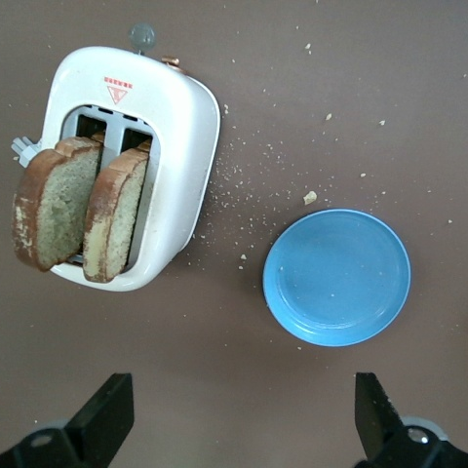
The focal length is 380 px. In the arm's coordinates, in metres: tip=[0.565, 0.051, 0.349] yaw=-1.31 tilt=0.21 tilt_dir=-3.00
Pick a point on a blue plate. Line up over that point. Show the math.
Blue plate: at (336, 268)
Where the gripper would land: (267, 206)
Error right in the picture: about 0.093 m
Error up in the picture: about -0.088 m
Picture right, in the arm's axes = (cos(yaw), sin(yaw)) = (cos(-1.31), sin(-1.31)) = (0.258, -0.966)
Picture up, in the arm's axes = (-sin(yaw), cos(yaw)) = (0.966, 0.258)
Move = error right * picture right + error up * picture up = 0.093 * (0.258, -0.966) + (-0.088) * (0.966, 0.258) = (-0.061, -0.113) m
Target = tip + move = (0.565, 0.051) + (-0.061, -0.113) = (0.504, -0.062) m
Length of the move = sqrt((-0.061)^2 + (-0.113)^2) = 0.128 m
Already lined up (within 0.02 m)? 0.128 >= 0.02, so no
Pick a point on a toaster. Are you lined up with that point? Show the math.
Toaster: at (126, 95)
Where the gripper would land: (267, 206)
Error right in the picture: about -0.113 m
Error up in the picture: about 0.134 m
Picture right, in the arm's axes = (cos(yaw), sin(yaw)) = (cos(-1.31), sin(-1.31)) = (0.258, -0.966)
Picture up, in the arm's axes = (-sin(yaw), cos(yaw)) = (0.966, 0.258)
Move = error right * picture right + error up * picture up = -0.113 * (0.258, -0.966) + 0.134 * (0.966, 0.258) = (0.100, 0.144) m
Target = tip + move = (0.565, 0.051) + (0.100, 0.144) = (0.665, 0.195) m
Length of the move = sqrt(0.100^2 + 0.144^2) = 0.175 m
Lined up (within 0.02 m)? 0.175 >= 0.02, so no
